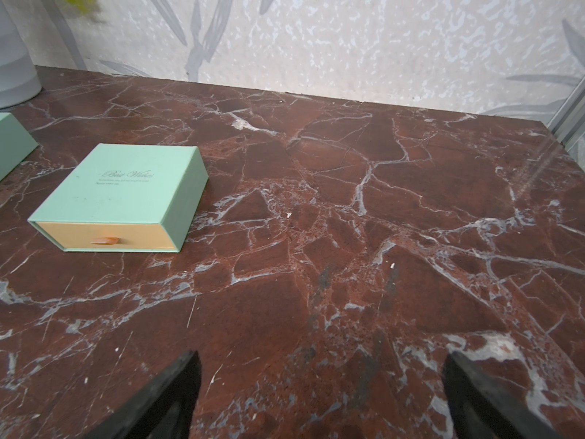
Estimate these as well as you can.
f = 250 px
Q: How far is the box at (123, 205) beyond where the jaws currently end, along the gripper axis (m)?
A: 0.107 m
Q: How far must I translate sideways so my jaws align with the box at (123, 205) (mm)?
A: Left by 148 mm
